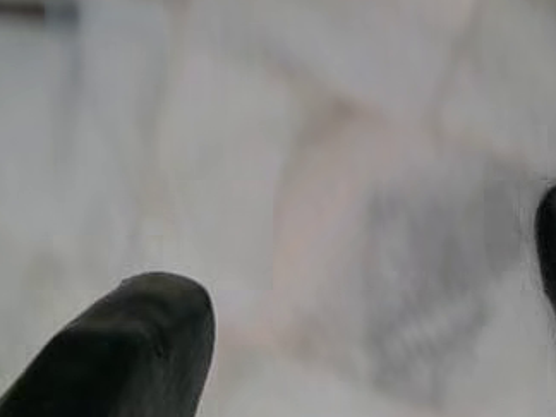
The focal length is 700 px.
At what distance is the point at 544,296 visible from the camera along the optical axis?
0.576 meters

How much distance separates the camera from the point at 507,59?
1.932 feet

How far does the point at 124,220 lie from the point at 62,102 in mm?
145

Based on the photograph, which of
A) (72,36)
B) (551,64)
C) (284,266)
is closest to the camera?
(551,64)

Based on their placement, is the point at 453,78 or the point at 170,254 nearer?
the point at 453,78

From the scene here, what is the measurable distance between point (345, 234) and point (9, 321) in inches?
15.62

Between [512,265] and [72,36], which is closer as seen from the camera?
[512,265]

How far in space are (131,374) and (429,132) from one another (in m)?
0.562

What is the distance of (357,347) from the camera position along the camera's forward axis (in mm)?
633

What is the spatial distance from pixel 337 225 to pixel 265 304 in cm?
10.2

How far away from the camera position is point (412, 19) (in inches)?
24.18

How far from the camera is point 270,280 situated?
65.8 centimetres

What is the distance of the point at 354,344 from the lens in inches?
24.96

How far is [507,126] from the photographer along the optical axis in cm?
58.8

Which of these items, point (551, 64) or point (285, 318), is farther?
point (285, 318)

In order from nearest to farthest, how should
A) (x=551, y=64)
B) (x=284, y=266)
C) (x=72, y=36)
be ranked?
(x=551, y=64) < (x=284, y=266) < (x=72, y=36)

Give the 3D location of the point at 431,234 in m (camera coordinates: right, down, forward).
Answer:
(0.137, 0.023, 0.609)

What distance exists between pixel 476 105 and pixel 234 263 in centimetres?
26.5

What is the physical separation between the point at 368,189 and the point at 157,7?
0.878 ft

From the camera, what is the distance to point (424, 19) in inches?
24.07

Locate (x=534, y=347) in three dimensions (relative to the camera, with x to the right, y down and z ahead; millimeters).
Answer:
(225, 122, 580)

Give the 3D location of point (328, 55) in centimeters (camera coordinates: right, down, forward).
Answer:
(4.7, -13.7, 63.8)

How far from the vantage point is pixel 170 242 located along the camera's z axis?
690 mm
